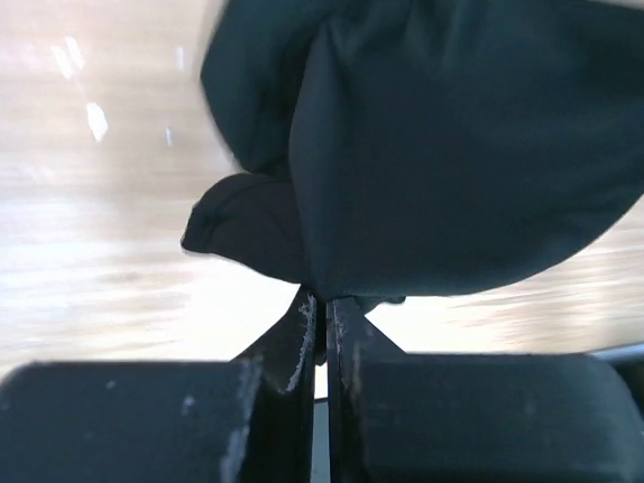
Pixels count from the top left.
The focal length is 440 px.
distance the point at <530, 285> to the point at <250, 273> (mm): 250
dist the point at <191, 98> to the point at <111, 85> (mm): 50
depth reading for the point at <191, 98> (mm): 301
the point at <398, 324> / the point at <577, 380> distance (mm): 339
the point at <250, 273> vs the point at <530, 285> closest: point at <250, 273>
